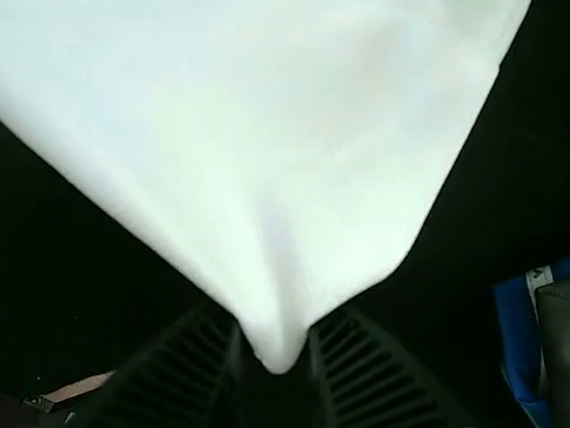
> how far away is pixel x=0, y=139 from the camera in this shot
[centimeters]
Roughly 22.6 cm from the viewpoint.
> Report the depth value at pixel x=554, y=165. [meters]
Its depth is about 0.215 m.
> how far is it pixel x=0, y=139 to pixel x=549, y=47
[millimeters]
Looks like 221 mm.
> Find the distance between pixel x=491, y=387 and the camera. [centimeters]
The camera is 27.2 cm from pixel x=491, y=387.
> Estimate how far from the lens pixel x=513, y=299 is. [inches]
The depth is 9.1 in.
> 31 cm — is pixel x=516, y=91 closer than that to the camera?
yep
